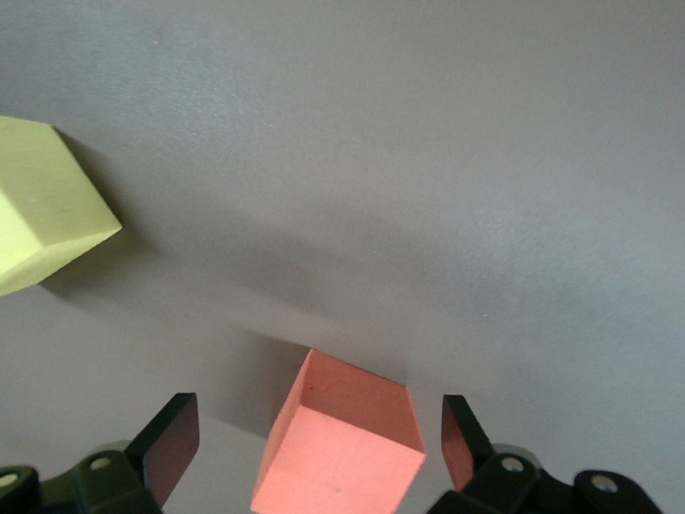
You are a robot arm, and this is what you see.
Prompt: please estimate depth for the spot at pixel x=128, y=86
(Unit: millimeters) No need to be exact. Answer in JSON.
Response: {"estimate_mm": 204}

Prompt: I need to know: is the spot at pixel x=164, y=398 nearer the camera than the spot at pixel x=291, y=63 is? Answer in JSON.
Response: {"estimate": false}

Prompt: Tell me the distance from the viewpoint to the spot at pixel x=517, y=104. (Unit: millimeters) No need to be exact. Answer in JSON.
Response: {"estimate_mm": 208}

